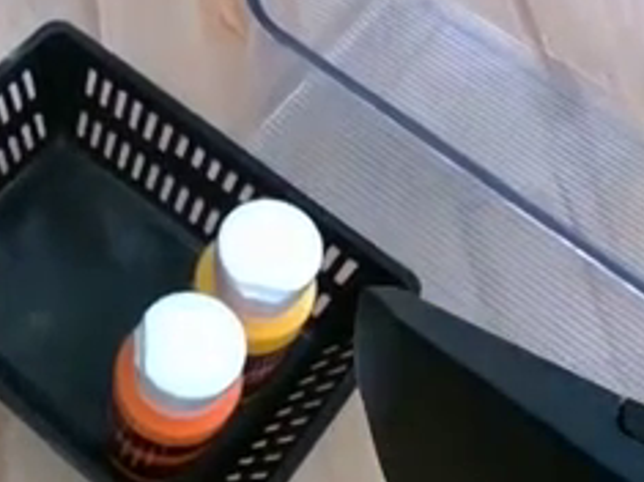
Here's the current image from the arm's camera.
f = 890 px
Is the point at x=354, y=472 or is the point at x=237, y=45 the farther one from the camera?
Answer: the point at x=237, y=45
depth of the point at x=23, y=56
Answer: about 29.0 centimetres
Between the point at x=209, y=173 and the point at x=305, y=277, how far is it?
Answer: about 8.9 centimetres
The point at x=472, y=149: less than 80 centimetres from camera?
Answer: yes
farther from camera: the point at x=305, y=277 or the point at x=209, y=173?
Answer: the point at x=209, y=173
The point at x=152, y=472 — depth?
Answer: about 26.8 centimetres
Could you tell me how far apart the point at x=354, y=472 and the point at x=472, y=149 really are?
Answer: about 14.1 centimetres
